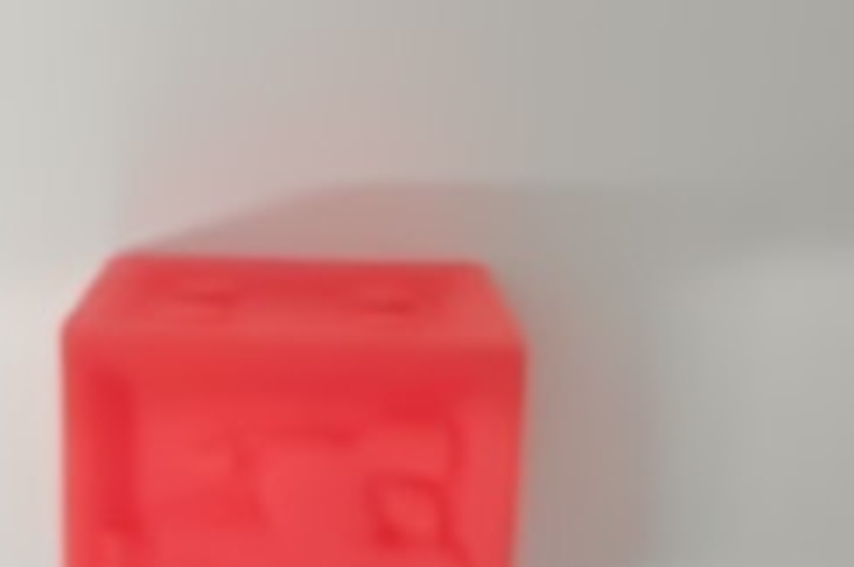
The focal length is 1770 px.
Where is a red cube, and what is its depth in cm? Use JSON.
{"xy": [292, 435], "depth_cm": 20.9}
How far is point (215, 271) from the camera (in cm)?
24.2
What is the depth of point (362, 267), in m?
0.247
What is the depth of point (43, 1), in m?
0.242
